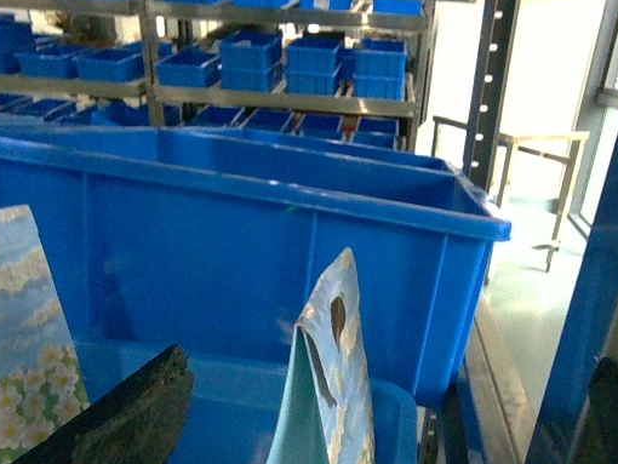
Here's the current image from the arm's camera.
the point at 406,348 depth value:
382mm
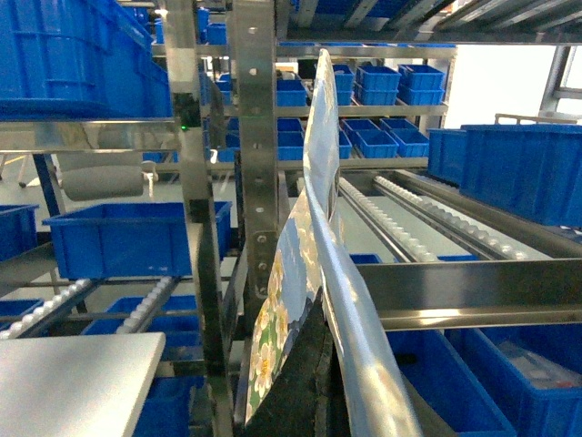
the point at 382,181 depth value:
1272mm
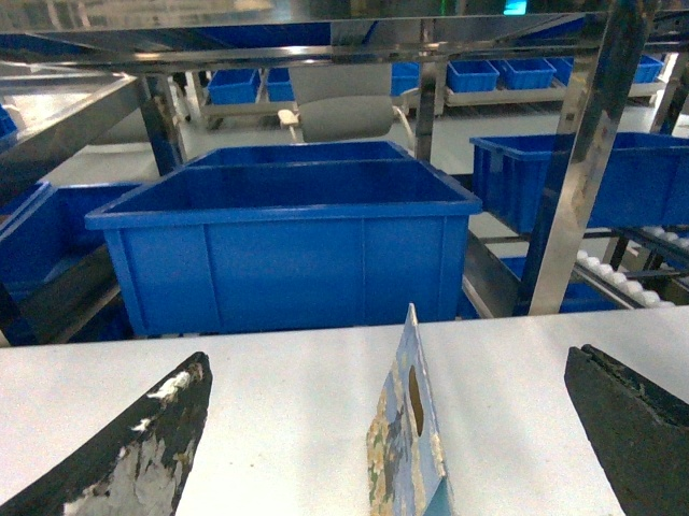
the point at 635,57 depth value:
353mm
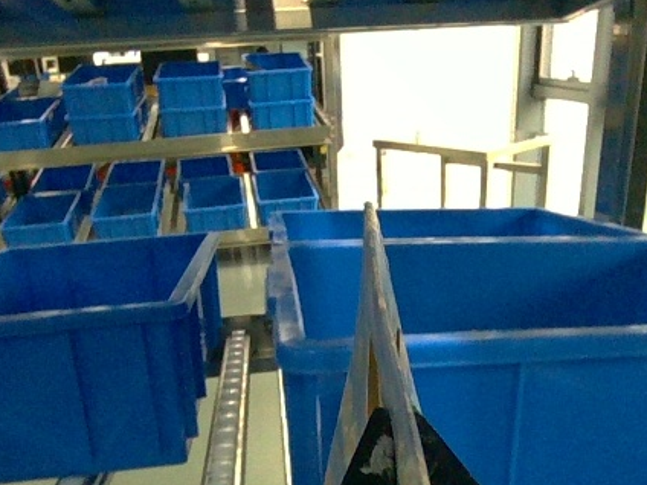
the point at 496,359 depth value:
339mm
